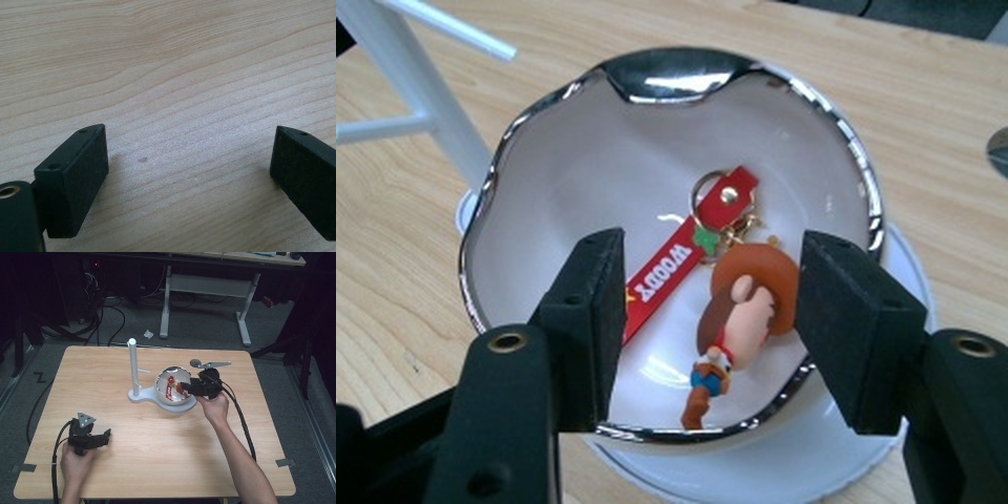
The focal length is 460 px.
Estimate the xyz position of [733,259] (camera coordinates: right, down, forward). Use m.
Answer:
(0.022, 0.003, 0.166)

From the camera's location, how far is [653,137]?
196mm

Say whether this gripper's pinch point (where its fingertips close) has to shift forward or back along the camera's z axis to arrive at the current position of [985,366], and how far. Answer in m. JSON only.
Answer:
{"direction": "back", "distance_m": 0.049}

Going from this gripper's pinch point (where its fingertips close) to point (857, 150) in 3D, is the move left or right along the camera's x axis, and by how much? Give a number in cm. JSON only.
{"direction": "right", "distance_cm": 4.2}

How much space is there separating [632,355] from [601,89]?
0.105 meters

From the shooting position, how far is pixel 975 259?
20.9 centimetres

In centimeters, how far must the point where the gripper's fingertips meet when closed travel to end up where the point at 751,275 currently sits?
5.1

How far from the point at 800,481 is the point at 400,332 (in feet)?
0.698

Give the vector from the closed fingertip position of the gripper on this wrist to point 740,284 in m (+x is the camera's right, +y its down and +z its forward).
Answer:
(0.013, 0.004, 0.039)

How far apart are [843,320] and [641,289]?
121mm

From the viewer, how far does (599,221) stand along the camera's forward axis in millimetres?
202

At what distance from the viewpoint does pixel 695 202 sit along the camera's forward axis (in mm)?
202

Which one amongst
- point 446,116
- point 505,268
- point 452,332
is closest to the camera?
point 505,268

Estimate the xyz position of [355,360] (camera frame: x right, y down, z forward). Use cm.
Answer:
(-16.7, 5.7, 24.0)

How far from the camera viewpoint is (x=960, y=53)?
28.4 cm

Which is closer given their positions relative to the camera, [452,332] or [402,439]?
[402,439]

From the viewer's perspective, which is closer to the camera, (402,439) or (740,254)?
(402,439)

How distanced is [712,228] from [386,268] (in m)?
0.202

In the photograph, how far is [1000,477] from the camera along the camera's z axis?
0.047 metres

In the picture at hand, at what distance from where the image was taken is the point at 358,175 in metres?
0.326

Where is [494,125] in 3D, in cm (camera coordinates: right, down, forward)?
(-12.8, -9.2, 33.0)

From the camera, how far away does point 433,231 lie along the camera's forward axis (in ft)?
0.922

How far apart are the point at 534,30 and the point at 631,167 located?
0.262 metres

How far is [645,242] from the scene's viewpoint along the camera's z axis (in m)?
0.204

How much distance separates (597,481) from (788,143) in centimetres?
15.4

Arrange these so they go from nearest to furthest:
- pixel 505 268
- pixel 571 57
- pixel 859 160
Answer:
pixel 859 160 < pixel 505 268 < pixel 571 57
